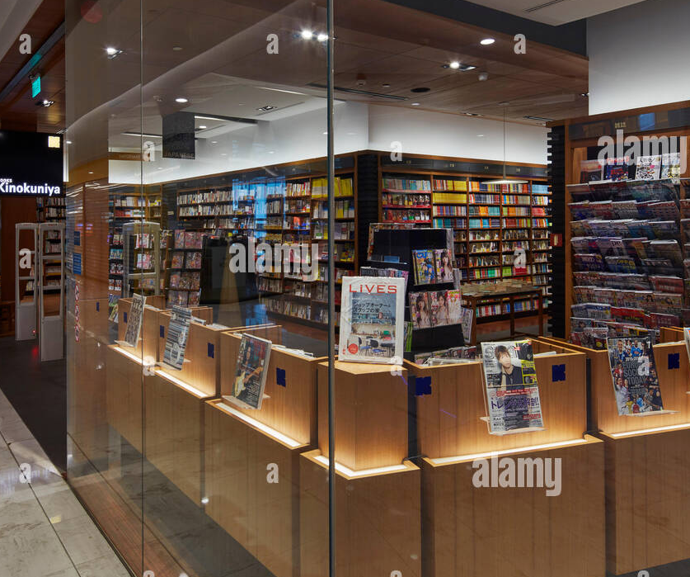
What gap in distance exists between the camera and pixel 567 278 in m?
2.86

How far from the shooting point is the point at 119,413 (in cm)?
316

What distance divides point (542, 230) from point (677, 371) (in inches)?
30.9

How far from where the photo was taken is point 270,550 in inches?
78.2

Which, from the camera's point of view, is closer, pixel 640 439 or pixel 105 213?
pixel 640 439

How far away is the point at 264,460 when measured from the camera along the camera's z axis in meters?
2.07

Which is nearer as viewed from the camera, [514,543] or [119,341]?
[514,543]

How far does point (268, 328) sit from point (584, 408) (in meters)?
1.39

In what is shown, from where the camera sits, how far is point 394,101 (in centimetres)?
363

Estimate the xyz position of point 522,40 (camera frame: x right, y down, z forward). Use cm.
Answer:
(64, -91, 228)

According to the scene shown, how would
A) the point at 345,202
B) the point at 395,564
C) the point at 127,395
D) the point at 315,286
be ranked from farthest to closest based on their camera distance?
the point at 127,395 > the point at 345,202 > the point at 395,564 > the point at 315,286

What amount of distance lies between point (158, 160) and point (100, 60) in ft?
4.13

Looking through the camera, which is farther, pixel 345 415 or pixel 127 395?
pixel 127 395

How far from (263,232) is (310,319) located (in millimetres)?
321

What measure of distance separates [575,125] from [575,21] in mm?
408

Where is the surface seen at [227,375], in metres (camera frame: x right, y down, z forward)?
(-0.47, 0.34, 2.31)

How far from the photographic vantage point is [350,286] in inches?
95.8

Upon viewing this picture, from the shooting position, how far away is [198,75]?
2.23m

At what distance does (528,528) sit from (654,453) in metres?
0.56

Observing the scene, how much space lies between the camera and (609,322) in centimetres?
265

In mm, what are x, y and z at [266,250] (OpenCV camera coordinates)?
(-257, -123, 1906)

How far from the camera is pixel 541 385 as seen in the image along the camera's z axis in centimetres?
251

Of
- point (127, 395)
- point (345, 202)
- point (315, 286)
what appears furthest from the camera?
point (127, 395)
